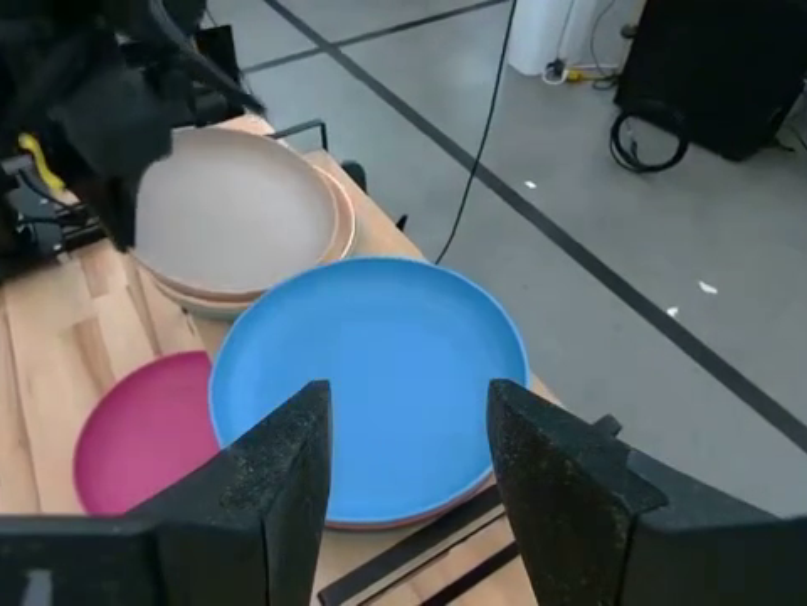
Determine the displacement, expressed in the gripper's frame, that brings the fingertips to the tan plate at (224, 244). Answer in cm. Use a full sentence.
Move the gripper 13.8 centimeters left, 6.8 centimeters down and 38.5 centimeters forward.
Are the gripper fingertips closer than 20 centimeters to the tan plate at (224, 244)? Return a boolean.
False
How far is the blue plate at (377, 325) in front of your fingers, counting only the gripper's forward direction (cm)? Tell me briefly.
27.2 centimeters or so.
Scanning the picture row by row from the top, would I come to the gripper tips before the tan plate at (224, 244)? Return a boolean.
False.
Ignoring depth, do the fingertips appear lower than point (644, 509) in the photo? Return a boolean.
False.
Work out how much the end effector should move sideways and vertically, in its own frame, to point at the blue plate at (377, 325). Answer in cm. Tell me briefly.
You'd move 0.1 centimeters left and 10.0 centimeters down.
